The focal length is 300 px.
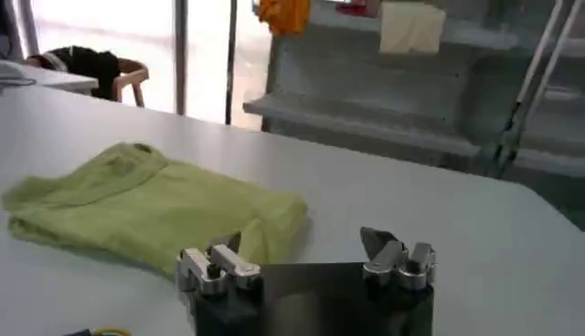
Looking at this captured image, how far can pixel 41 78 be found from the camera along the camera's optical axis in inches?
34.45

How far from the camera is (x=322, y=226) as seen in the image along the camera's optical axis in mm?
350

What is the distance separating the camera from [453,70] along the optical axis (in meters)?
1.327

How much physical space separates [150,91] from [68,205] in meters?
2.004

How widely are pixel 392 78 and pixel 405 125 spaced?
0.298 m

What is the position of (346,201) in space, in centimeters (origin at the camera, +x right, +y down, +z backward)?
(7.0, 3.8, -41.9)

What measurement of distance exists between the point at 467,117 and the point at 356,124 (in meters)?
0.538

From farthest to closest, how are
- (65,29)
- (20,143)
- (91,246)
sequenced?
(65,29) → (20,143) → (91,246)

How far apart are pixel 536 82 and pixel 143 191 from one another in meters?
1.061

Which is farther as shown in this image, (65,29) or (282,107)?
(65,29)

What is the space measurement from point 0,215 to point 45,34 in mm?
2549

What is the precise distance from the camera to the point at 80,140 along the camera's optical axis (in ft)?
1.612

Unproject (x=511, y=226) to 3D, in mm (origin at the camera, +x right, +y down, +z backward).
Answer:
(296, 73, -412)

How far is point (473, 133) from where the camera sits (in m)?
1.187

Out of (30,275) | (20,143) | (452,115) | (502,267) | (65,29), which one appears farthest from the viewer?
(65,29)

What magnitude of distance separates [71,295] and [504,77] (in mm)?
1366

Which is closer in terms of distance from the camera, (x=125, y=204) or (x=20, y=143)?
(x=125, y=204)

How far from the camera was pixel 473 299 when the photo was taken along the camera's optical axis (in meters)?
0.271

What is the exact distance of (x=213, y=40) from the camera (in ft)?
5.872

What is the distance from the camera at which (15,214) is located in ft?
0.918

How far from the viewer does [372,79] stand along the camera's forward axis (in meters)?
1.422

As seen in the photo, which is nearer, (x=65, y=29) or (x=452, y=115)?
(x=452, y=115)

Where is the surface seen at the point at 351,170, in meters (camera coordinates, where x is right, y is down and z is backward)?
(0.097, -0.006, -0.532)
